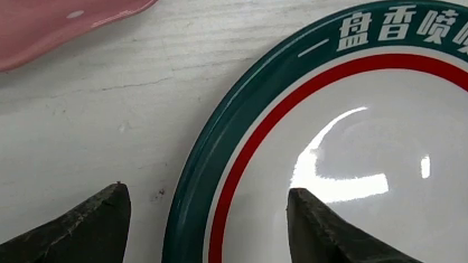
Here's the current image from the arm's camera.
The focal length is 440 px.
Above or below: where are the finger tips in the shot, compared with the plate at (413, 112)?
below

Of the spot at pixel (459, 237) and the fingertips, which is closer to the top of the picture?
the fingertips

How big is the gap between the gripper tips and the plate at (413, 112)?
102 millimeters

